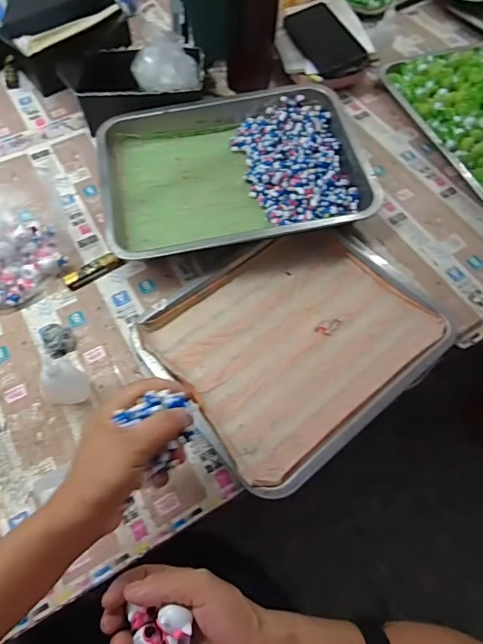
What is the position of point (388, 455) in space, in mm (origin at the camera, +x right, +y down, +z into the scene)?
(383, 349, 1148)

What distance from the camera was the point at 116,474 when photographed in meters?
0.306

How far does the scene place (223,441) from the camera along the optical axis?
0.439 meters

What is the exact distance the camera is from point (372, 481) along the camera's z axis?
3.756 feet

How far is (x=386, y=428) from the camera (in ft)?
3.786

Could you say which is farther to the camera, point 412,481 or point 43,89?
point 412,481

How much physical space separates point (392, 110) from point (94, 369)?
595 millimetres

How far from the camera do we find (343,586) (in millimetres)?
1091

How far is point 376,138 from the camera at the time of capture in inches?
25.83

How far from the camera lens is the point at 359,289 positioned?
55.1cm

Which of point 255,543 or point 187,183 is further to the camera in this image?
point 255,543

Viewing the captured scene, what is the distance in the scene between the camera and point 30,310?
0.523 meters

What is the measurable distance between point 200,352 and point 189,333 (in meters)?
0.029

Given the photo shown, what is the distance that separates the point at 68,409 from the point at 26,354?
8.8 cm

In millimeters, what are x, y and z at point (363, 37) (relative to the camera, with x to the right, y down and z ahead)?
(180, -423, 651)

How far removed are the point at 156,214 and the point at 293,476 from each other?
0.388m

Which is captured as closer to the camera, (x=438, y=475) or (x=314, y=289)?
(x=314, y=289)

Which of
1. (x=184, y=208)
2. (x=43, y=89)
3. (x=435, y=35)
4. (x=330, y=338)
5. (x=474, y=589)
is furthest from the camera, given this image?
(x=474, y=589)

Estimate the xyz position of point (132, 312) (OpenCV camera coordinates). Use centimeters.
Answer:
(-13.5, -1.1, 53.0)

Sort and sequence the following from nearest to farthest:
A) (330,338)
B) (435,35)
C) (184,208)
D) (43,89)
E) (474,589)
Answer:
(330,338), (184,208), (43,89), (435,35), (474,589)

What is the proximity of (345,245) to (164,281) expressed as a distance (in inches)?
9.46

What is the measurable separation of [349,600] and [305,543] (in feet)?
0.532

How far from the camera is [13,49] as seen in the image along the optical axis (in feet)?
2.210
